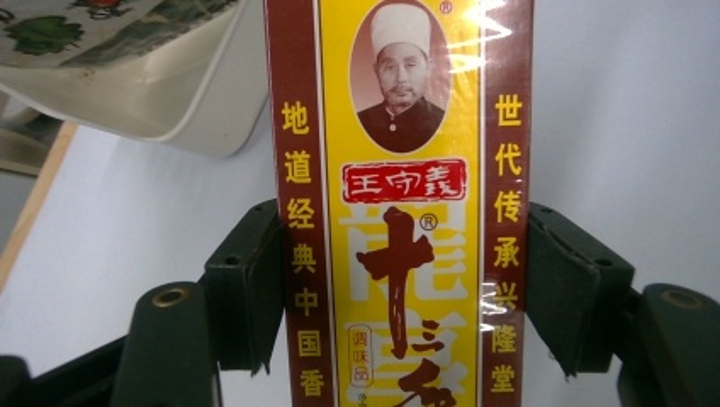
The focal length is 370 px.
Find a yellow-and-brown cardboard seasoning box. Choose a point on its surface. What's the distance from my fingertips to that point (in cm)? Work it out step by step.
Where the fingertips would meet: pixel (393, 224), depth ≈ 11.2 cm
Yellow-and-brown cardboard seasoning box: pixel (401, 72), depth ≈ 7.3 cm
Forward = object depth - fingertip depth = 7.3 - 11.2 = -3.9 cm
Right of the fingertips ≈ -0.2 cm
Down from the fingertips ≈ -3.3 cm
Straight-line distance = √(forward² + right² + down²) = √((-3.9)² + (-0.2)² + (-3.3)²) = 5.1 cm
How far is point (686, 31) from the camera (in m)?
0.14
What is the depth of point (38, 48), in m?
0.19
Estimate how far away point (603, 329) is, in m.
0.07
